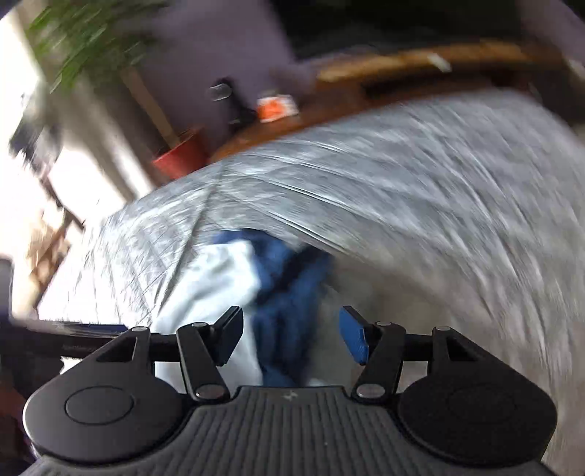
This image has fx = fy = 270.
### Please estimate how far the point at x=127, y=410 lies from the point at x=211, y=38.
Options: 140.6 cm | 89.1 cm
140.6 cm

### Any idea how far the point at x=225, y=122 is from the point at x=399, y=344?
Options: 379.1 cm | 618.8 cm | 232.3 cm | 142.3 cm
142.3 cm

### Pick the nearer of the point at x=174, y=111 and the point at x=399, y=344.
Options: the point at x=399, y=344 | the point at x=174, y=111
the point at x=399, y=344

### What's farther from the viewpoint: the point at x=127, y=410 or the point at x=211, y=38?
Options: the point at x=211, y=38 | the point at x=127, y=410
the point at x=211, y=38

